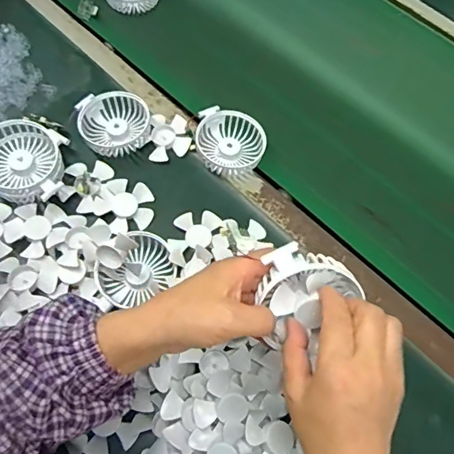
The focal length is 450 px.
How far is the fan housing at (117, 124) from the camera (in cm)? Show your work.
Endpoints: (77, 123), (150, 123)
True size ≈ 9.6 cm
Size in the image = 150 - 77 = 73 px
Depth = focal length · true size / size in the image = 450 · 9.6 / 73 = 59.2 cm
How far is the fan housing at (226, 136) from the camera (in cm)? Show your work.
Endpoints: (194, 140), (266, 140)
True size ≈ 9.4 cm
Size in the image = 266 - 194 = 72 px
Depth = focal length · true size / size in the image = 450 · 9.4 / 72 = 58.8 cm
